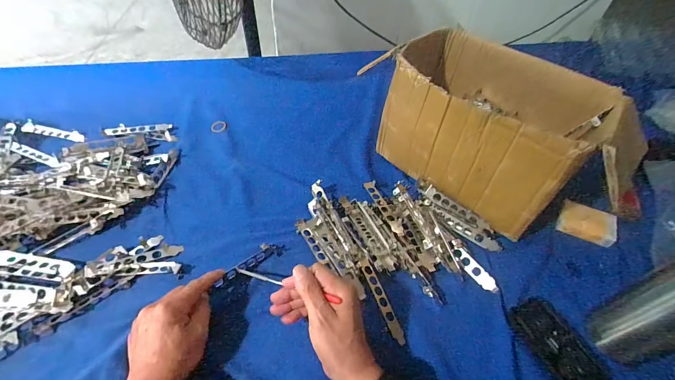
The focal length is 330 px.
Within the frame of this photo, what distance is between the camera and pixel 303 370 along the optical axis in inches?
14.60

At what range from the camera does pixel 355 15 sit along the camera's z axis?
1079mm

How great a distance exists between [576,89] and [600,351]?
14.22 inches

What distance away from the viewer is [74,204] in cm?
49.5

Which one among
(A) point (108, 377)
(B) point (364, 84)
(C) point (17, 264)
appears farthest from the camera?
(B) point (364, 84)

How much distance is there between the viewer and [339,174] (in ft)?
1.913

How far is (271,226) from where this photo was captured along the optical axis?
51.5 centimetres

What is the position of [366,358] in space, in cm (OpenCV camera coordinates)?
(2.9, 17.0, 32.9)

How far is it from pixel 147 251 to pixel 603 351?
2.016 feet

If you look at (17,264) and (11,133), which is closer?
(17,264)

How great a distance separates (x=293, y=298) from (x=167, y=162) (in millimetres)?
372

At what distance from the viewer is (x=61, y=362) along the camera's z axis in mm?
378

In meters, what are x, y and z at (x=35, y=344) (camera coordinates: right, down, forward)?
(-0.359, 0.184, 0.387)

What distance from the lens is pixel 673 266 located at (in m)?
0.366

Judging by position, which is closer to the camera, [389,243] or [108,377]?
[108,377]

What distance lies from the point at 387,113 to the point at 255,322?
0.378 m

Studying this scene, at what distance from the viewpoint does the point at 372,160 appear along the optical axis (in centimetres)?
62.1

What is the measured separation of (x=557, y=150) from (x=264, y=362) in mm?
427

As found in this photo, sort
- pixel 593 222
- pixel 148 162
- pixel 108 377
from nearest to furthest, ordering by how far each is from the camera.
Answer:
1. pixel 108 377
2. pixel 593 222
3. pixel 148 162

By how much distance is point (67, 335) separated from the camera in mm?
396

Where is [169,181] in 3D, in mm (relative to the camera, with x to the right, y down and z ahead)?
(-293, -15, 569)

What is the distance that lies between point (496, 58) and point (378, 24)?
64.6 centimetres

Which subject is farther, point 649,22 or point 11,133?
point 649,22
